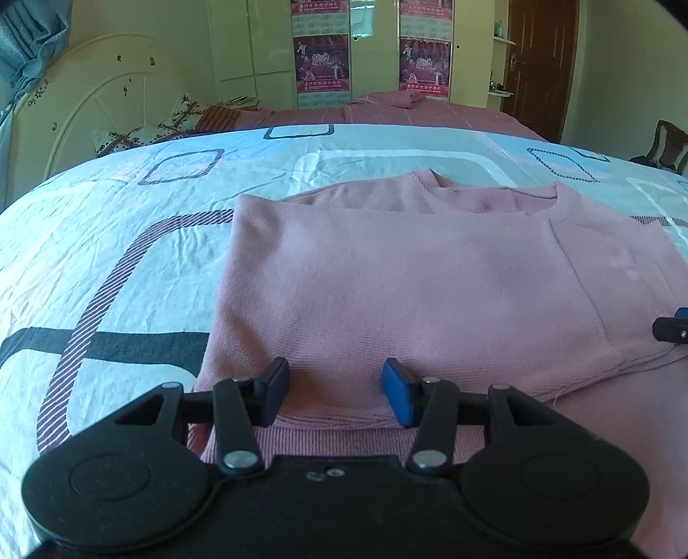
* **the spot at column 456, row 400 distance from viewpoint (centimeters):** 8.7
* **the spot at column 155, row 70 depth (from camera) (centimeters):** 106.9
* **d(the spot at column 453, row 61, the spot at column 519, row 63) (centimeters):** 95.7
